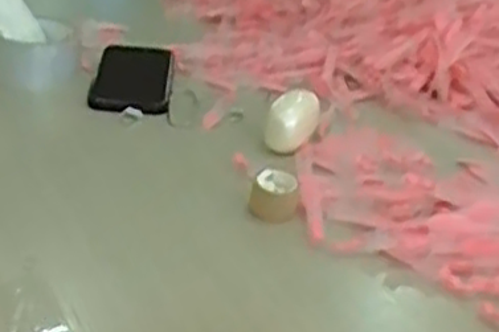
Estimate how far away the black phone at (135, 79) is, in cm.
79.3
